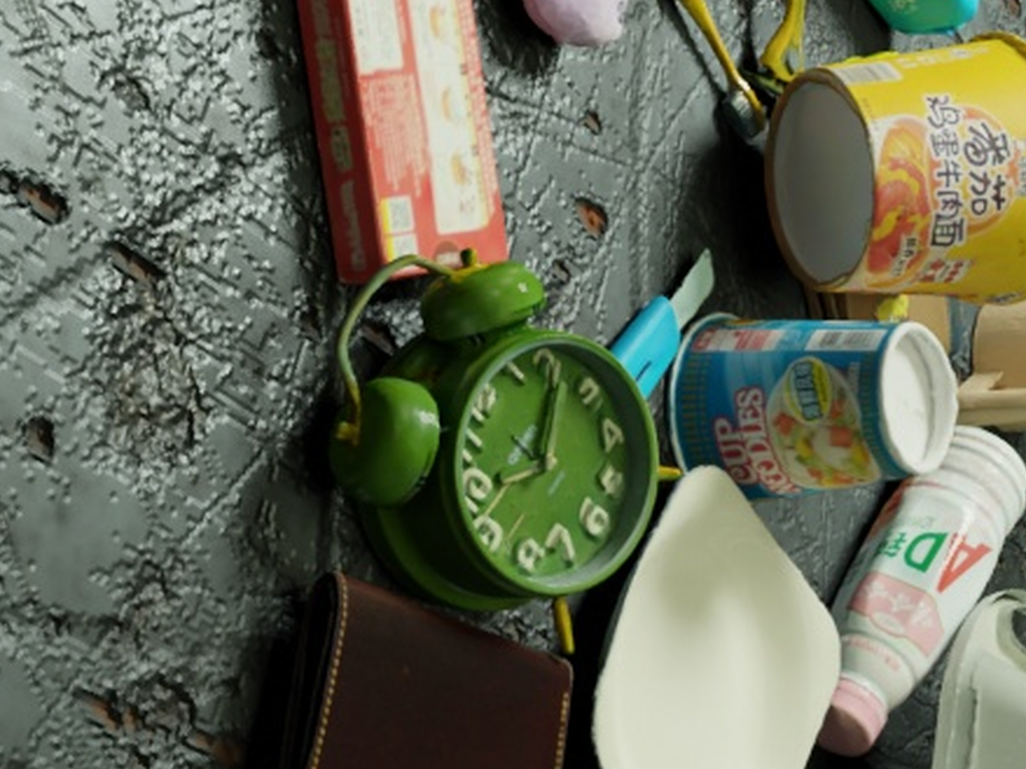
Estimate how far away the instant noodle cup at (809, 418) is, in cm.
100.3
